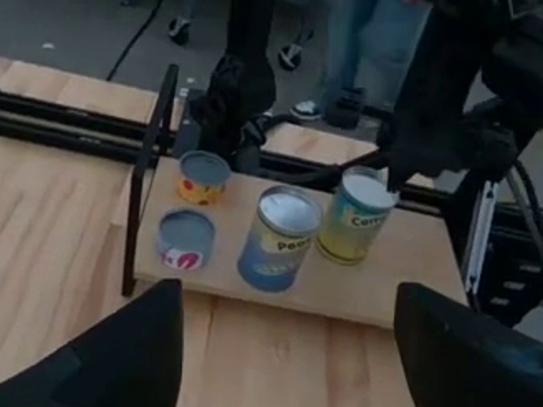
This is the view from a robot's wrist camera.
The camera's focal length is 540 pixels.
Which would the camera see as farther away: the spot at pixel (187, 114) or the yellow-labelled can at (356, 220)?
Farther: the spot at pixel (187, 114)
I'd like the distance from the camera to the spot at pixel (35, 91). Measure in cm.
About 79.8 centimetres.
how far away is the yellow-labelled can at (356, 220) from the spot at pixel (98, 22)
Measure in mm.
roughly 2498 millimetres
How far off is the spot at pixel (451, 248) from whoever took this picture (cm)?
I'd estimate 72.2 centimetres.
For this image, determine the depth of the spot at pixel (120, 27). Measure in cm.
The camera is 271.8 centimetres from the spot at pixel (120, 27).
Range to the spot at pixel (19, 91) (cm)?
The depth is 78.8 centimetres.
